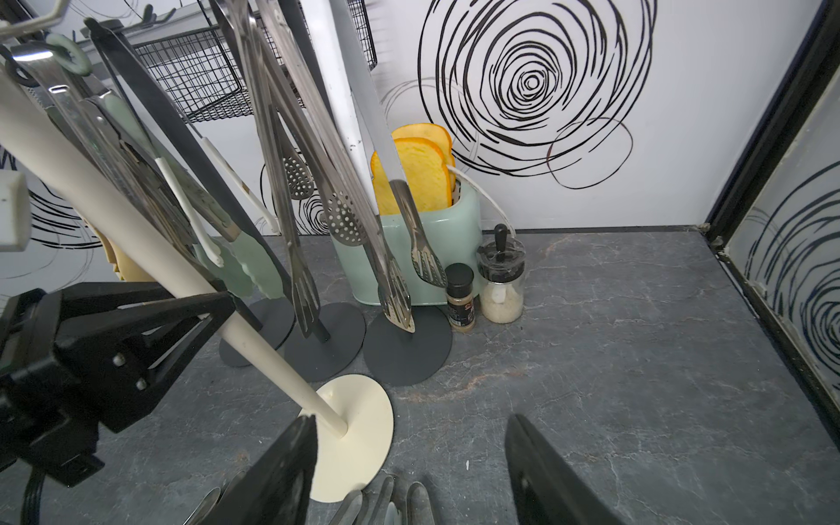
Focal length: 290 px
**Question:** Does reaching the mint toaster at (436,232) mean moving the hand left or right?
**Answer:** right

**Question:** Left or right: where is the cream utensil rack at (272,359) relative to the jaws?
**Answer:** left

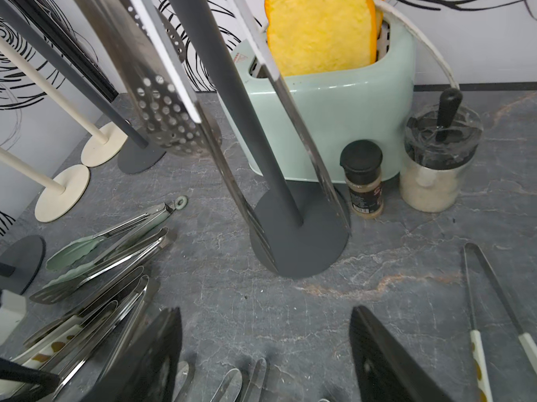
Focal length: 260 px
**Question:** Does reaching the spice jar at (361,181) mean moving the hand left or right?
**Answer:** right

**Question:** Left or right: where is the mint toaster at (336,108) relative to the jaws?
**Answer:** right

